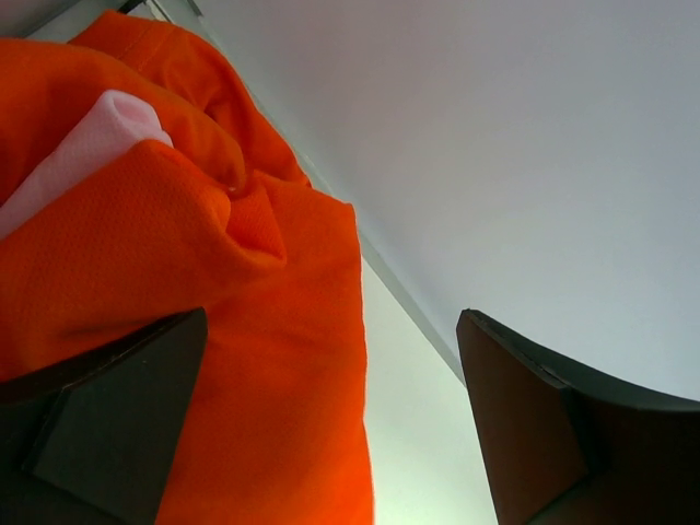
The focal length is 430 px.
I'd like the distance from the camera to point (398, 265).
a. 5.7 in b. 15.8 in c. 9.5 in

b

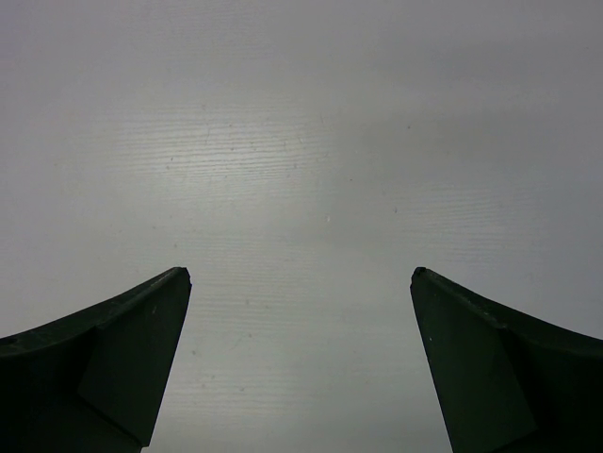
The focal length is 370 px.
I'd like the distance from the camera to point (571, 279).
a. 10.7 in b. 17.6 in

a

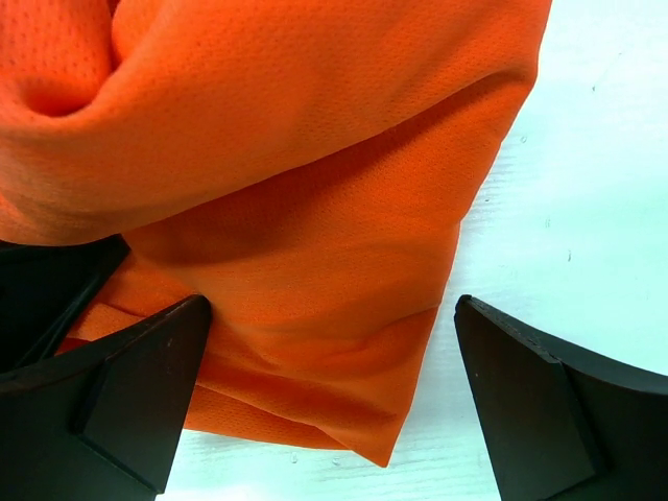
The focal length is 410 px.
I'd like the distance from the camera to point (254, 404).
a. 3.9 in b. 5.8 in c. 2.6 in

b

